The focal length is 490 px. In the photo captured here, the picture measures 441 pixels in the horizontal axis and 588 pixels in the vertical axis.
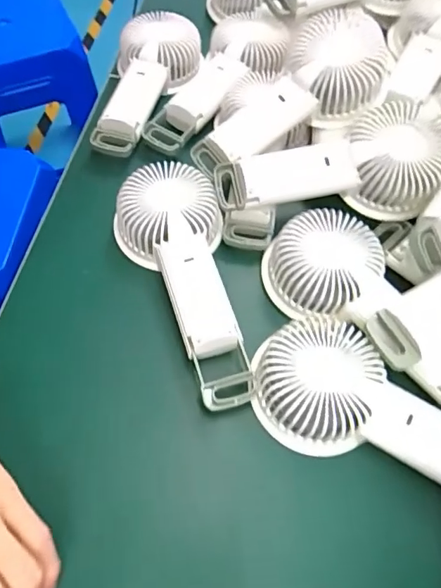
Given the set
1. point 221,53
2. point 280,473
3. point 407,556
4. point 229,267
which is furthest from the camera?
point 221,53

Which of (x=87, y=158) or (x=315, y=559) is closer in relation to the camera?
(x=315, y=559)

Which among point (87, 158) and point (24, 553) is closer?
point (24, 553)

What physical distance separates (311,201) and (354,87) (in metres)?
0.099

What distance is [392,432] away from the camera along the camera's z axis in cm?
31.2

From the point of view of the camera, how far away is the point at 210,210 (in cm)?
38.0

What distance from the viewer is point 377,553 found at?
0.332m

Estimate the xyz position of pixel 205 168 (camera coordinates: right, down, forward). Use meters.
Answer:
(-0.013, -0.104, 0.398)

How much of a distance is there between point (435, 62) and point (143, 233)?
0.999 feet

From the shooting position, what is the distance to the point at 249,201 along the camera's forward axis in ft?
1.227

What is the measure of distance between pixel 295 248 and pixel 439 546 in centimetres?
21.4

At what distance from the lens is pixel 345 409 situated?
31.4 cm

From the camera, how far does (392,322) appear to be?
32.8cm

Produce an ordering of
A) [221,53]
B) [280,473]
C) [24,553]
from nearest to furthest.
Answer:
[24,553]
[280,473]
[221,53]

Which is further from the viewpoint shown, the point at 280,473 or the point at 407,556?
the point at 280,473

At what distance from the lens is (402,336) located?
1.064 ft

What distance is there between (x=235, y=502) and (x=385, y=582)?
0.107m

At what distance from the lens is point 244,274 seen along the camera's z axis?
40.0cm

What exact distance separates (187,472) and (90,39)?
176.2 centimetres

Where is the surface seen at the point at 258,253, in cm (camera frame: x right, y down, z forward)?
(3.0, -3.3, 39.7)

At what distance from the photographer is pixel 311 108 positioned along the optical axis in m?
0.399

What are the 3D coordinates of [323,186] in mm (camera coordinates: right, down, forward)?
(78, -84, 379)

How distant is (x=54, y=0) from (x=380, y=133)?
3.161ft
